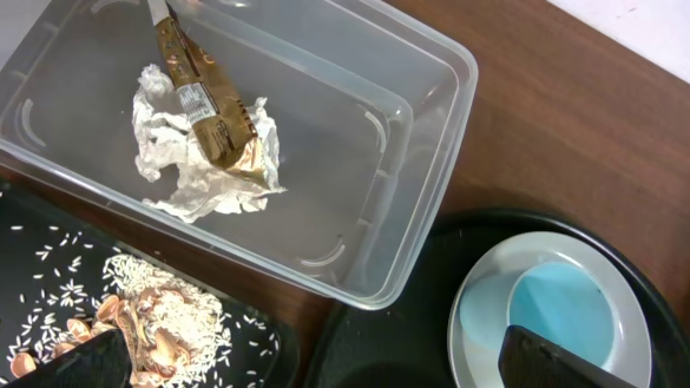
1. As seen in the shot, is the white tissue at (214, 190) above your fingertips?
Yes.
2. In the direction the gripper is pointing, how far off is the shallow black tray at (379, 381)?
That'd be 14.6 centimeters.
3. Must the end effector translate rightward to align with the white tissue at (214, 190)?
No
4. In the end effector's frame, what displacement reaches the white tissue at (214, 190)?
In the gripper's frame, the offset from the fingertips to the white tissue at (214, 190) is 7.1 centimeters to the left, 3.0 centimeters down and 17.3 centimeters forward.
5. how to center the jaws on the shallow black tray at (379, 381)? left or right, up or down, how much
It needs 4.9 centimeters to the right and 18.5 centimeters down.
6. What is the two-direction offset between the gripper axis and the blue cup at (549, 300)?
To line the gripper up with the blue cup at (549, 300) in its own frame, it should move 17.4 centimeters to the right and 11.2 centimeters down.
